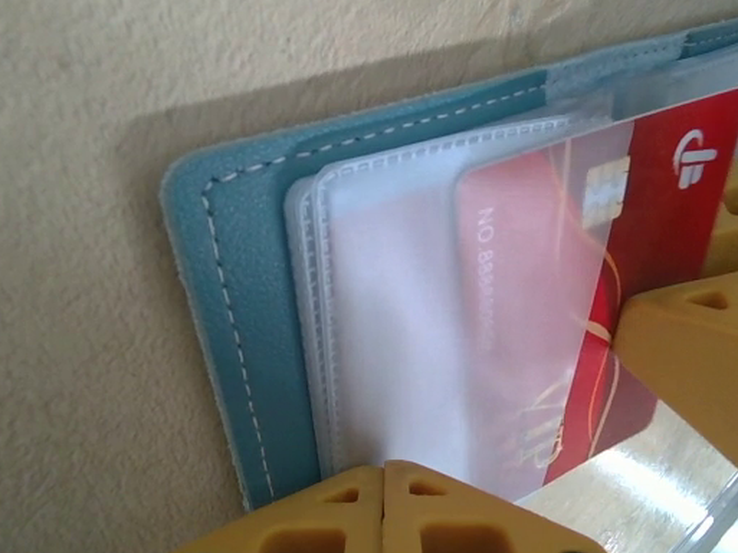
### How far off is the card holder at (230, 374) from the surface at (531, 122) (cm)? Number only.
6

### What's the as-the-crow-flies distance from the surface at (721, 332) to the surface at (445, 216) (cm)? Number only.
5

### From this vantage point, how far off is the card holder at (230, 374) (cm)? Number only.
7

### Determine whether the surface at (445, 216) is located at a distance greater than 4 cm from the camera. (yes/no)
Yes

